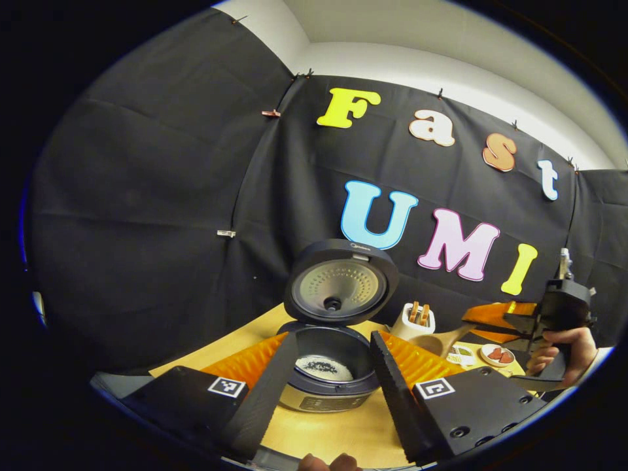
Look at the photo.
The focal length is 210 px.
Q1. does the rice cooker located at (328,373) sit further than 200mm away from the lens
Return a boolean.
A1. True

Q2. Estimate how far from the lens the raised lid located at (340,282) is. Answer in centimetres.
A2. 43cm

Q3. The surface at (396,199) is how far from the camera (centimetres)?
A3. 86cm

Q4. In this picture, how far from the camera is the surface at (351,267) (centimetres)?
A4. 39cm

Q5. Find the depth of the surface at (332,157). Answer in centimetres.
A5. 95cm

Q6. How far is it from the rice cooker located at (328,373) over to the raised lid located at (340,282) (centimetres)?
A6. 25cm

